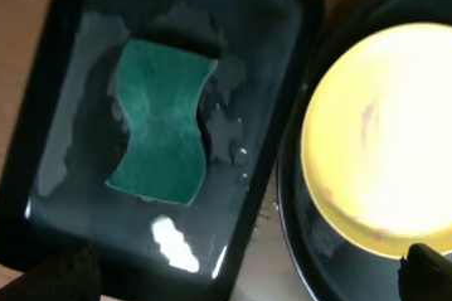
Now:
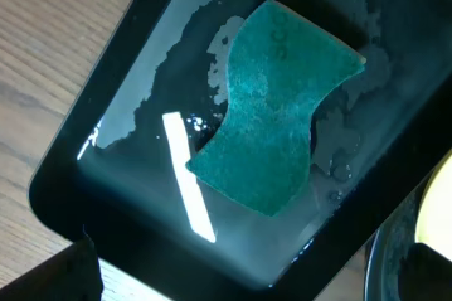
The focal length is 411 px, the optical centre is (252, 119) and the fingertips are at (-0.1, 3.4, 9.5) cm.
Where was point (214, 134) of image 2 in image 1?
[125, 153]
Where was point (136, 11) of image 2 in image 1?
[38, 75]
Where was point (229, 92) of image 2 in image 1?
[127, 117]
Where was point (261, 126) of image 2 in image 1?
[153, 131]
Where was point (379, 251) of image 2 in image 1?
[291, 213]
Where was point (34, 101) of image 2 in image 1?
out of view
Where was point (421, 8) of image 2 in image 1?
[250, 17]
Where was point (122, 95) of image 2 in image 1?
[50, 149]
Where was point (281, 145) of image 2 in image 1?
[174, 143]
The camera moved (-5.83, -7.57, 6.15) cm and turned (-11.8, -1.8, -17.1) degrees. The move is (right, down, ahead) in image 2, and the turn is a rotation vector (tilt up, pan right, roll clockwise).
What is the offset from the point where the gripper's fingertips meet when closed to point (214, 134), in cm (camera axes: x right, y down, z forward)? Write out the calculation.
In image 1: (125, 153)
Lens distortion: small
Corrected for the turn = (125, 153) rotated by (11.8, 1.8, 17.1) degrees = (146, 32)
Parallax in y = 32 - 134 = -102 px
Pixels from centre = 32 - 119 = -87 px
Depth = (focal length · move down - pixels from centre · move ahead) / parallax = (411 · (-7.57) - (-87) · 6.15) / (-102) = (-3111.27 - (-535.05)) / (-102) = -2576.22 / (-102) = 25.3 cm
Right of the camera = (x - centre x) · depth / focal length = (214 - 252) · 25.3 / 411 = -2.3 cm
Down from the camera = (y - centre y) · depth / focal length = (134 - 119) · 25.3 / 411 = 0.9 cm
From the fingertips = (right, down, depth) - fingertips = (-2.3, 0.9, 25.3) - (-0.1, 3.4, 9.5) = (-2.2, -2.5, 15.8) cm
Is that point where the fingertips would close? no
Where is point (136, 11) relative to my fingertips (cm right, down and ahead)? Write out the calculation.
In image 1: (38, 75)
Lens distortion: small
Corrected for the turn = (38, 75) rotated by (11.8, 1.8, 17.1) degrees = (78, -75)
Parallax in y = -75 - 11 = -86 px
Pixels from centre = -75 - 119 = -194 px
Depth = (focal length · move down - pixels from centre · move ahead) / parallax = (411 · (-7.57) - (-194) · 6.15) / (-86) = (-3111.27 - (-1193.1)) / (-86) = -1918.17 / (-86) = 22.3 cm
Right of the camera = (x - centre x) · depth / focal length = (136 - 252) · 22.3 / 411 = -6.3 cm
Down from the camera = (y - centre y) · depth / focal length = (11 - 119) · 22.3 / 411 = -5.9 cm
From the fingertips = (right, down, depth) - fingertips = (-6.3, -5.9, 22.3) - (-0.1, 3.4, 9.5) = (-6.2, -9.3, 12.8) cm
Is that point where the fingertips would close? no
